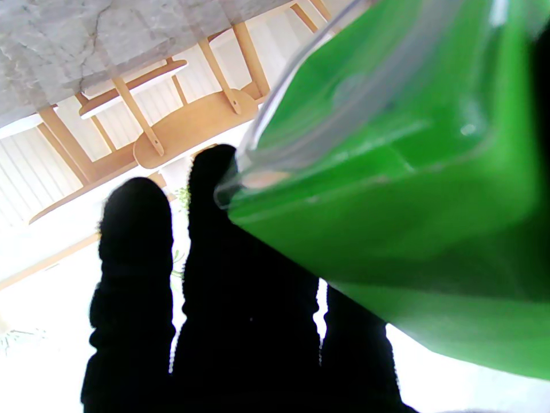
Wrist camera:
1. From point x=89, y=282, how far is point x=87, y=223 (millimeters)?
76 mm
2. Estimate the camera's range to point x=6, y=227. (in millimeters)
397 mm
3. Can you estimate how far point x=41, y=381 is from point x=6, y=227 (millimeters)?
201 mm
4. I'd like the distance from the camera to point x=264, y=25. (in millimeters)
441 mm
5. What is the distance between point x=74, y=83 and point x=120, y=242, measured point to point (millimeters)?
367 mm
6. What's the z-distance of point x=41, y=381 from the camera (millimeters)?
404 mm
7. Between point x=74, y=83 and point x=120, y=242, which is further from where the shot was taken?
Point x=74, y=83
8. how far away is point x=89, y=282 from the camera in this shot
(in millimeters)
415 mm
